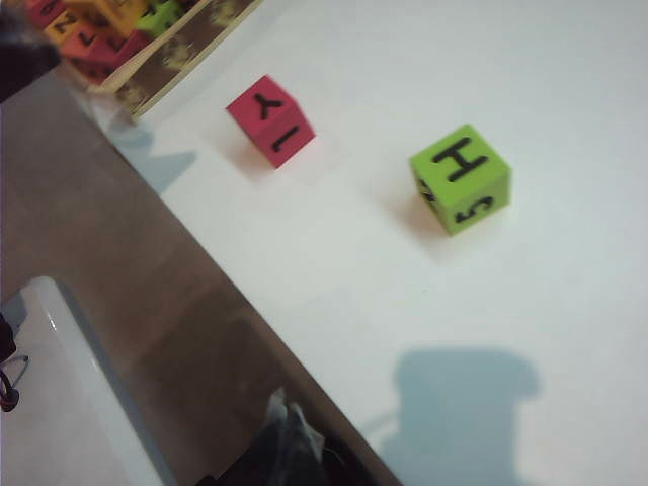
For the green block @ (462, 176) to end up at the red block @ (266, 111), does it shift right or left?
left

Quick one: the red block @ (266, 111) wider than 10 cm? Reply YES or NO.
NO.

